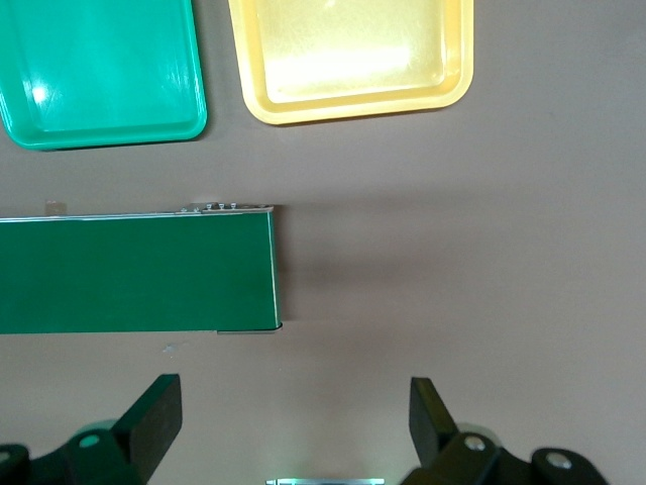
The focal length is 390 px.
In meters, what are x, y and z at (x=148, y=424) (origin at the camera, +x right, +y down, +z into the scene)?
(-0.055, 0.057, 0.122)

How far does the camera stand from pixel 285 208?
51.8 centimetres

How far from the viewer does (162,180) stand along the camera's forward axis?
513 millimetres

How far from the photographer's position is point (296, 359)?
581 millimetres

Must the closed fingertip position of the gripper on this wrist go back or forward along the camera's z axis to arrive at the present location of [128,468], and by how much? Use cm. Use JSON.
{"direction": "back", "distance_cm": 7.4}

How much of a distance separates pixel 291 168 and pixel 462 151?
217 millimetres

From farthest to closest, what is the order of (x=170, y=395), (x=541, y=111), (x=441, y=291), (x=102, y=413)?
(x=102, y=413)
(x=441, y=291)
(x=541, y=111)
(x=170, y=395)

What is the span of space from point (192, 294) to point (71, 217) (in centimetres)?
16.8

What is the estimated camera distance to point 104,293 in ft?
1.585

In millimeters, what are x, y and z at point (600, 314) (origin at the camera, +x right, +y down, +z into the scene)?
(385, 99, 543)

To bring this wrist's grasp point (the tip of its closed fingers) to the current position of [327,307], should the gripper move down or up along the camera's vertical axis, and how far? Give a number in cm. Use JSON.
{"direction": "down", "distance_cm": 3.0}

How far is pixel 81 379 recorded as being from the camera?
605 millimetres

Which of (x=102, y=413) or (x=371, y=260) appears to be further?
(x=102, y=413)

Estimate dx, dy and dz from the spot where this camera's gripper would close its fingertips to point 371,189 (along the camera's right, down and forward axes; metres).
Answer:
(0.071, -0.131, 0.342)

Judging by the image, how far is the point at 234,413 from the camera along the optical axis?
0.613 m

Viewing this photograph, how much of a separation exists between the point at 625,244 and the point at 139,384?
0.727m

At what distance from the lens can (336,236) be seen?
0.525 m

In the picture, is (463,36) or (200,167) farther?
(200,167)

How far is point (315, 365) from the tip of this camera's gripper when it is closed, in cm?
43.6

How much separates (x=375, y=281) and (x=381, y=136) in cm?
19.3

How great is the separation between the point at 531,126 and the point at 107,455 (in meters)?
0.527

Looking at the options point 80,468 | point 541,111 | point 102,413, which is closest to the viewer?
point 80,468

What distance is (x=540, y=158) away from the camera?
0.487 metres

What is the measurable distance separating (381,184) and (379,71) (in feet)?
0.445

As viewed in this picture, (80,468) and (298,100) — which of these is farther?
(298,100)

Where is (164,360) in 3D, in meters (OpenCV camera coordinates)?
(-0.245, 0.176, 0.590)

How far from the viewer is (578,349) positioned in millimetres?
560
